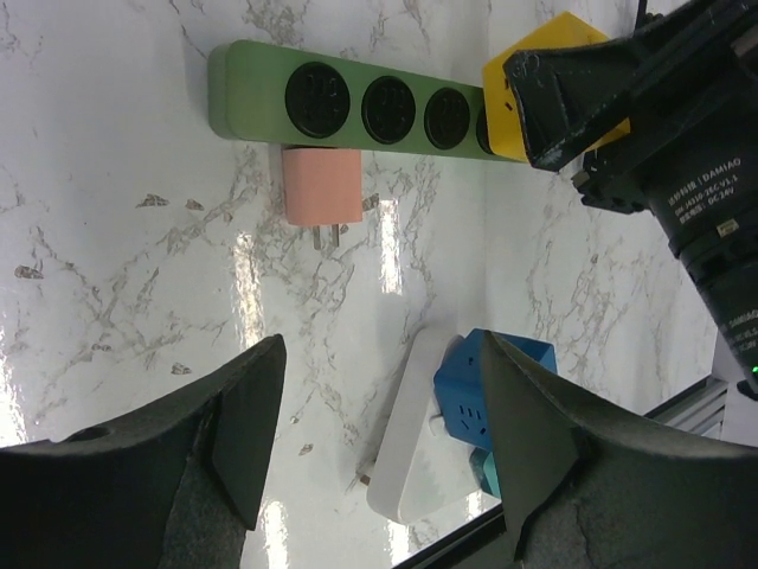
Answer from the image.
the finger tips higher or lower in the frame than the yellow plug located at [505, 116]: lower
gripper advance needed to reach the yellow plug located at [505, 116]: 16.8 cm
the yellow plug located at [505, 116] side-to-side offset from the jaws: 7.2 cm right
